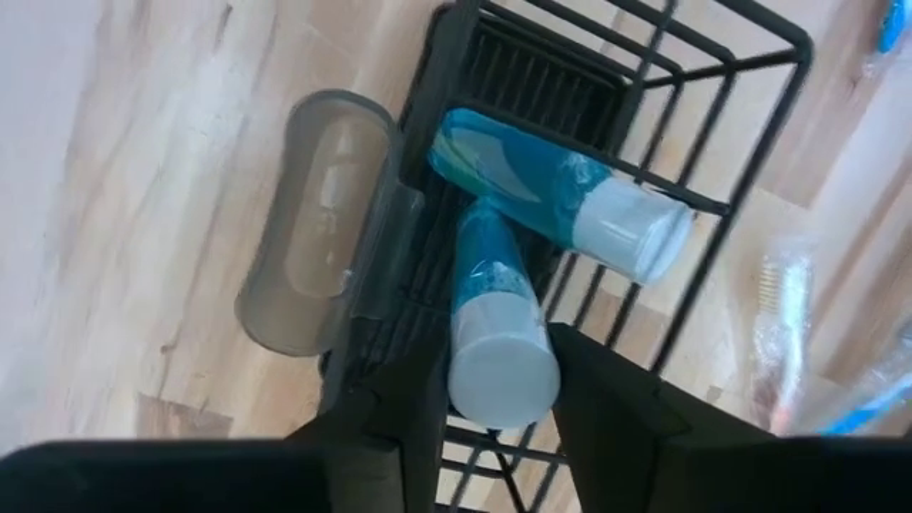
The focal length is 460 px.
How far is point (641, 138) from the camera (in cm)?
20.4
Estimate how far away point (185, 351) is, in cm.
19.4
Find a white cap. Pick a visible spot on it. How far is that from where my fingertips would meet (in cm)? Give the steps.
Where the fingertips would meet: at (501, 341), depth ≈ 11.0 cm
White cap: at (505, 371), depth ≈ 8.8 cm
Forward = object depth − fingertip depth = 8.8 − 11.0 = -2.2 cm
Right of the fingertips ≈ -0.1 cm
Down from the fingertips ≈ 0.2 cm
Total distance = √(forward² + right² + down²) = √((-2.2)² + (-0.1)² + 0.2²) = 2.2 cm
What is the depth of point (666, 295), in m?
0.226
